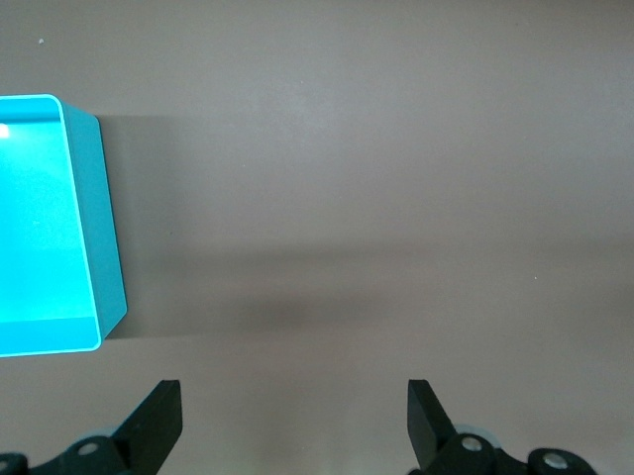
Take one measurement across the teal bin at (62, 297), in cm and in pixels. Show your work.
Actual size ≈ 32.3 cm
Edge pixels: (63, 103), (63, 351)
Size in pixels = 351 − 103 = 248 px
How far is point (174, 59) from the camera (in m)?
0.531
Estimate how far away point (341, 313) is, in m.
0.622
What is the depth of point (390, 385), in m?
0.655
